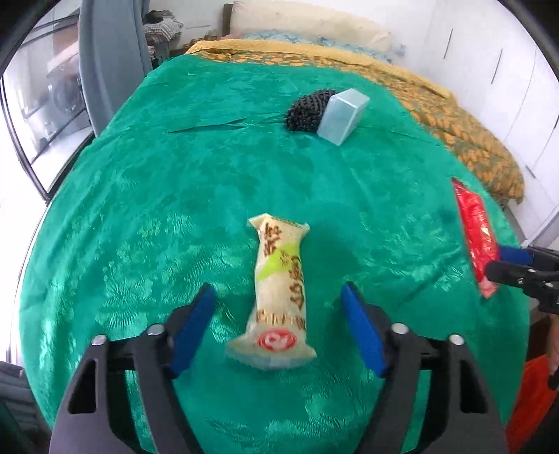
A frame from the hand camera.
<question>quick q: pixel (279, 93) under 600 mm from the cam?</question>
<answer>yes</answer>
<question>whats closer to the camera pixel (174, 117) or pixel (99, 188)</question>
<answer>Should be pixel (99, 188).</answer>
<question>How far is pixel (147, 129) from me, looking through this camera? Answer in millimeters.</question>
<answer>Approximately 229 mm.</answer>
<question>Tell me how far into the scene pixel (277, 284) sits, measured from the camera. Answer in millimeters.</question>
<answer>I'd say 99 mm.</answer>
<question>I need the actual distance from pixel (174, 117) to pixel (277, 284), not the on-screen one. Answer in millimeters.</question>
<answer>About 288 mm apart.</answer>
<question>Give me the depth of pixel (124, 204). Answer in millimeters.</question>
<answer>About 153 mm.</answer>
